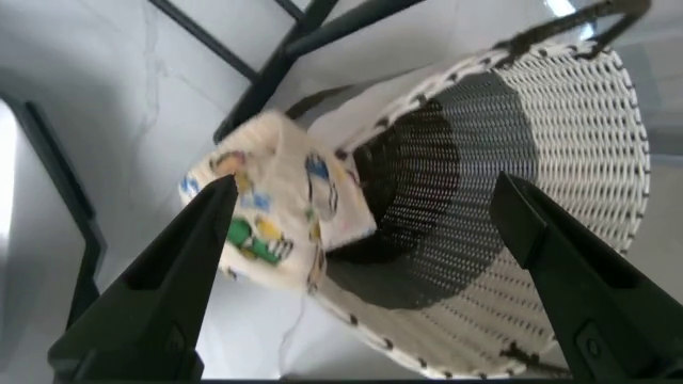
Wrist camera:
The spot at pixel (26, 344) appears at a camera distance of 21in.
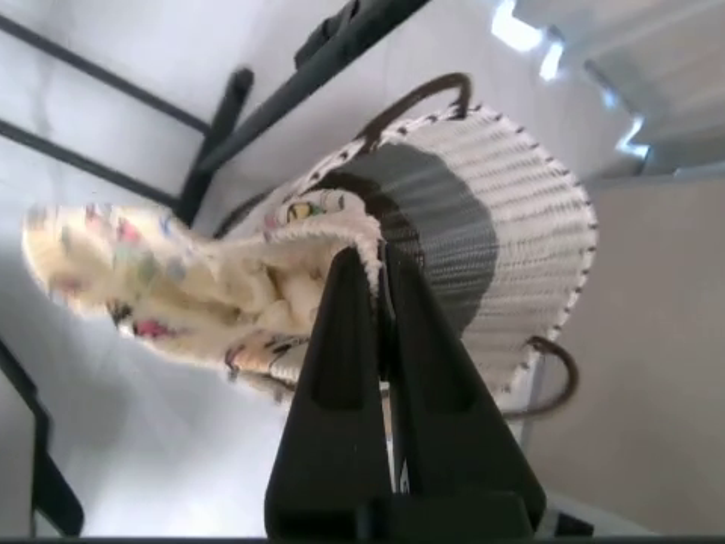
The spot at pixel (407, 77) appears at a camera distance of 42in.
